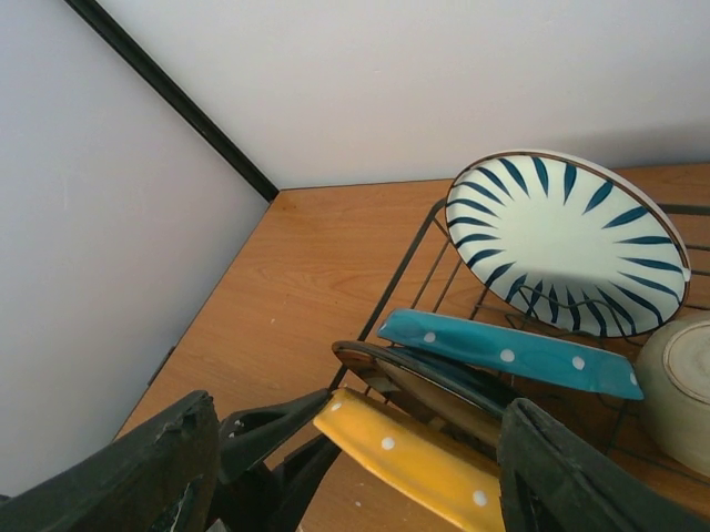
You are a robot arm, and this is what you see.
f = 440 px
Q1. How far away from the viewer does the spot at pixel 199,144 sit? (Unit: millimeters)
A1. I'd say 890 millimeters.

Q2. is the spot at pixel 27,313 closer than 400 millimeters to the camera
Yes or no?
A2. No.

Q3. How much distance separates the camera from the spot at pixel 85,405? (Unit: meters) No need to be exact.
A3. Roughly 0.78 meters from the viewpoint.

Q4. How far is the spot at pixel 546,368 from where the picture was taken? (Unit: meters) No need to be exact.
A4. About 0.24 meters.

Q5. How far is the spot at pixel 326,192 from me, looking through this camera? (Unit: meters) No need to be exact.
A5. The depth is 0.83 meters.

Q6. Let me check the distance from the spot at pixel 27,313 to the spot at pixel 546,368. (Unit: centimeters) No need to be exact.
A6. Looks like 80 centimeters.

